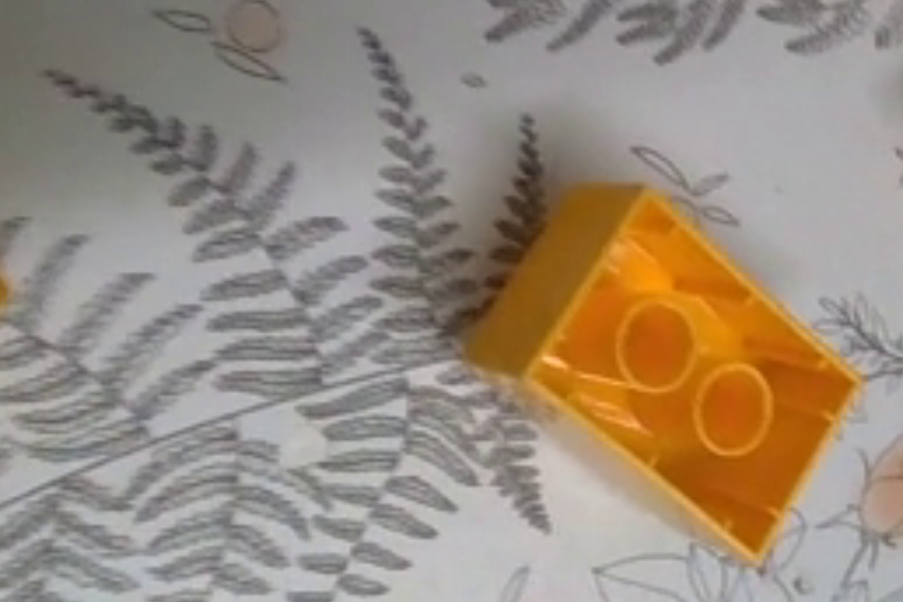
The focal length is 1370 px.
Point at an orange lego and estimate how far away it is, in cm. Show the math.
Location: (621, 320)
Edges: (531, 255), (816, 457)
Apparent size = √((816 - 531)² + (457 - 255)²) = 349 px
True size ≈ 5.1 cm
Depth = focal length × true size / apparent size = 1370 × 5.1 / 349 = 20.0 cm
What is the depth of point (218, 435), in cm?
18.4
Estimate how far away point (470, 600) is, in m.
0.199
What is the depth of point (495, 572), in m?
0.201
